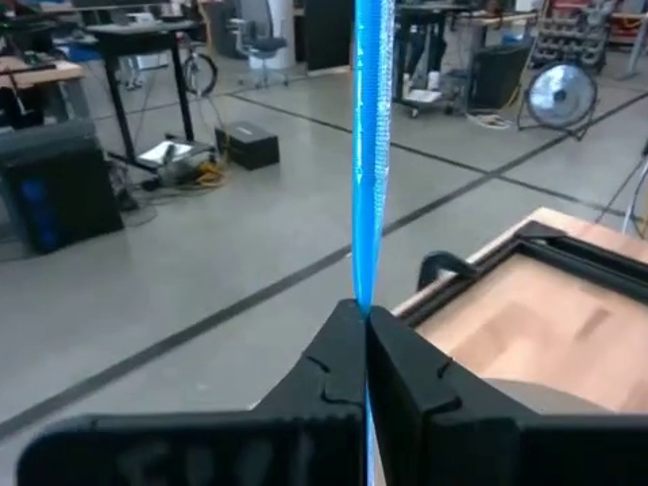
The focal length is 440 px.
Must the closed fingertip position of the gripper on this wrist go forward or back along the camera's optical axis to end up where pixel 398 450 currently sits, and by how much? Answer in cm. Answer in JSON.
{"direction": "back", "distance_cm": 3.5}

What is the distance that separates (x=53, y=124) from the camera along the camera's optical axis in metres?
2.244

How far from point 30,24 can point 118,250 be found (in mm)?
1374

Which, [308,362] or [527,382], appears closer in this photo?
[308,362]

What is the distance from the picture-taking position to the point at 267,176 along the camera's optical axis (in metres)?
3.091

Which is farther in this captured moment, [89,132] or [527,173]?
[527,173]

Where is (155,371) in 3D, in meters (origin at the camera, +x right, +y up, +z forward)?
(-0.610, -0.468, 1.584)

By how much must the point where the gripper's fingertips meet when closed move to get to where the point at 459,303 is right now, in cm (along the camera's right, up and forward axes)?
(16.9, -6.0, 47.0)

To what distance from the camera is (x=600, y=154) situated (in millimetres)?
3340

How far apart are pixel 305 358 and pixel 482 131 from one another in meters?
4.145

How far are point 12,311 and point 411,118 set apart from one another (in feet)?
11.656

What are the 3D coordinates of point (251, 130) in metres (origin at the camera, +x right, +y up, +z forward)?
(-0.547, 0.853, 3.322)

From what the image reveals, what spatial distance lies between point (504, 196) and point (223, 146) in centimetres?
204.9

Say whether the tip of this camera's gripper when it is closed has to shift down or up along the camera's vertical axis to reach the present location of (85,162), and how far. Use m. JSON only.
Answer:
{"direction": "up", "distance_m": 0.434}

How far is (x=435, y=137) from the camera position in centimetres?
376.1

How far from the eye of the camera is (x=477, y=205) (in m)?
2.658

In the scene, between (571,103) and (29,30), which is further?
(571,103)

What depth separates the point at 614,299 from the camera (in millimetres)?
575

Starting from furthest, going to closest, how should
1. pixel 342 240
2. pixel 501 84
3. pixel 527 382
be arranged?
pixel 501 84, pixel 342 240, pixel 527 382

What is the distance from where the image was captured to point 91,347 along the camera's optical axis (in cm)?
169.8

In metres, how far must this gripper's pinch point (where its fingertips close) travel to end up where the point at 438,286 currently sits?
0.498

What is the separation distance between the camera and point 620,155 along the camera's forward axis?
3.304m

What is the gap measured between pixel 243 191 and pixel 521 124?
2.690 metres

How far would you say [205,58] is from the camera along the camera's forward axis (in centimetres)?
314.5

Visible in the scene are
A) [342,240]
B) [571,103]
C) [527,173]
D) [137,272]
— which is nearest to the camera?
[137,272]

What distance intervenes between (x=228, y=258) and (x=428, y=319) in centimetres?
177.3

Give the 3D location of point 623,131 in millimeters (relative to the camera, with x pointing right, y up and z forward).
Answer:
(2643, 985, 3803)
